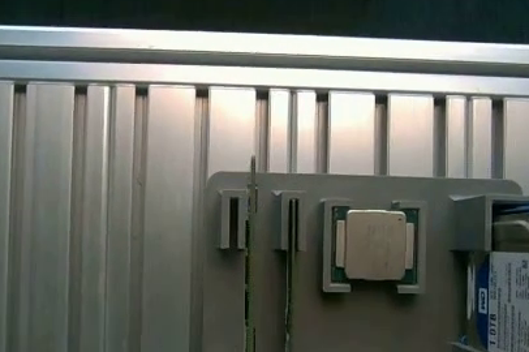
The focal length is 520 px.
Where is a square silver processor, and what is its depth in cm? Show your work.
Pixel: (373, 240)
Opposite edges: (372, 210), (372, 279)
Size in pixels = 279 - 210 = 69 px
True size ≈ 4.3 cm
Depth = focal length · true size / size in pixels = 520 · 4.3 / 69 = 32.4 cm
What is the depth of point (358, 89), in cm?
34.3
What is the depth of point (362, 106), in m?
0.342
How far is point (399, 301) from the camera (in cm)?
33.1
